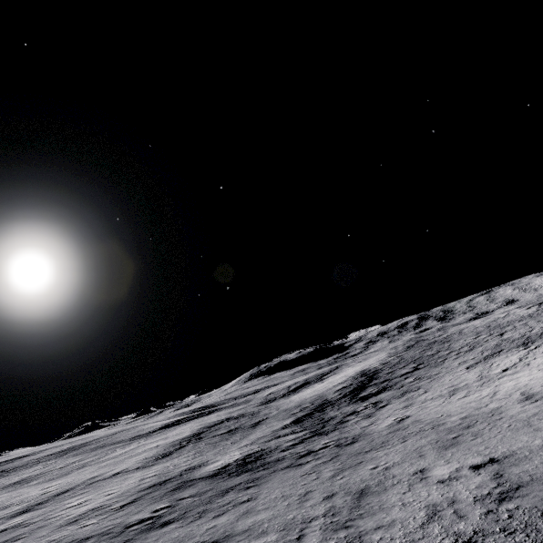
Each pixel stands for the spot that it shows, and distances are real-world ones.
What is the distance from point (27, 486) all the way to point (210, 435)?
19.8m

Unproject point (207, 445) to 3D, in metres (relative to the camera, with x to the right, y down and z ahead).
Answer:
(-5.41, 14.87, 24.59)

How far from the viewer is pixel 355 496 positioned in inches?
366

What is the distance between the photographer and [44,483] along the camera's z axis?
95.6 feet

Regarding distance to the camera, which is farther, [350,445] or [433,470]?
[350,445]

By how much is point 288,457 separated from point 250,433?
1087cm

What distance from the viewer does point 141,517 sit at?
482 inches

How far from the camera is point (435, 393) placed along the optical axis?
65.4ft

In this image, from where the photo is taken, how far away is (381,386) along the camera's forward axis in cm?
2688

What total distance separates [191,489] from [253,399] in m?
41.7

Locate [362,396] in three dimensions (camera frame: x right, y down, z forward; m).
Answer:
(8.16, 11.38, 25.80)

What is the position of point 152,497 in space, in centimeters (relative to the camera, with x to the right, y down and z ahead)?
(-592, 1140, 1449)

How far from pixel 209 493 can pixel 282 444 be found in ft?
22.5

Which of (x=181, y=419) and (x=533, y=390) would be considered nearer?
(x=533, y=390)

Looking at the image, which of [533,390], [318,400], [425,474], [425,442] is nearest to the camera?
[425,474]

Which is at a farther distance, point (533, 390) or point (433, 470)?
point (533, 390)

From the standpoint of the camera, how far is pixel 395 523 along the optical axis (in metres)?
7.41

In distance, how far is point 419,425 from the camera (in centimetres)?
1469

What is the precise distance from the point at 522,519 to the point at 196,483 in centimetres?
1400

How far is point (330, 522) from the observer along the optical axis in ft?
27.0

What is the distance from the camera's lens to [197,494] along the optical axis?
13.3 metres

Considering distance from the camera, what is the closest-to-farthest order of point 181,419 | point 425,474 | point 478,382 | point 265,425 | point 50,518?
point 425,474 → point 50,518 → point 478,382 → point 265,425 → point 181,419

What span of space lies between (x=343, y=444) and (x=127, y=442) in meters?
42.2
